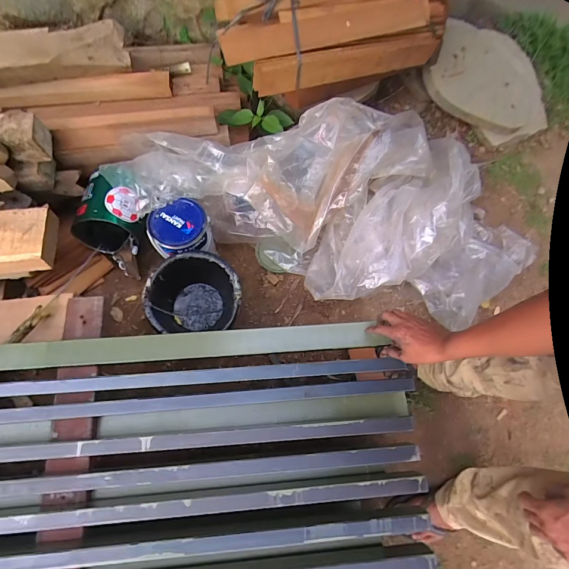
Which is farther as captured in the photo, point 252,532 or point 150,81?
point 150,81

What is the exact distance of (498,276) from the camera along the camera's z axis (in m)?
1.099

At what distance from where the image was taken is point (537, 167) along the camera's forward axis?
4.660ft

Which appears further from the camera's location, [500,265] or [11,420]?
[500,265]

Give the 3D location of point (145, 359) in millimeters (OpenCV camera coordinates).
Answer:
(-306, 165, 742)

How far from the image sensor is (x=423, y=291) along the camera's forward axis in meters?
1.051

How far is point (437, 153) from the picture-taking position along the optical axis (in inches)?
46.87

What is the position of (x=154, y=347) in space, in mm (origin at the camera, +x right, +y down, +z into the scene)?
(-289, 140, 745)

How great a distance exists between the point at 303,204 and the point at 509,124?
1.117 metres

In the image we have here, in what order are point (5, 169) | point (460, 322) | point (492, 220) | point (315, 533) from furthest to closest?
point (492, 220), point (460, 322), point (5, 169), point (315, 533)

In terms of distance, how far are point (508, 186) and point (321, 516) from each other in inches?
54.62

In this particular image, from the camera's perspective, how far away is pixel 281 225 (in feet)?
3.414

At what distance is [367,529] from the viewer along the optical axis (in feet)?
2.056

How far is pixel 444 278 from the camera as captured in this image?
3.510ft

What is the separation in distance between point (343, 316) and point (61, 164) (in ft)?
3.310

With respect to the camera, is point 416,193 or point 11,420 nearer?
point 11,420

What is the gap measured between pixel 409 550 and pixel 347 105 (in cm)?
111.8

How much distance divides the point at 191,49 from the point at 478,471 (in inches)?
61.97

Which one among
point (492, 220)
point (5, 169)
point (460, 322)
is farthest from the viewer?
point (492, 220)

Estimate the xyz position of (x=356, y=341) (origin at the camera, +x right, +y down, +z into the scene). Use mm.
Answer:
(165, 131, 773)

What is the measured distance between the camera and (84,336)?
77.3 cm

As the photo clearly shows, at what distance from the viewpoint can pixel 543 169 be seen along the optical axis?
4.649 feet

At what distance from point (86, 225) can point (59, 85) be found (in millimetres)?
476
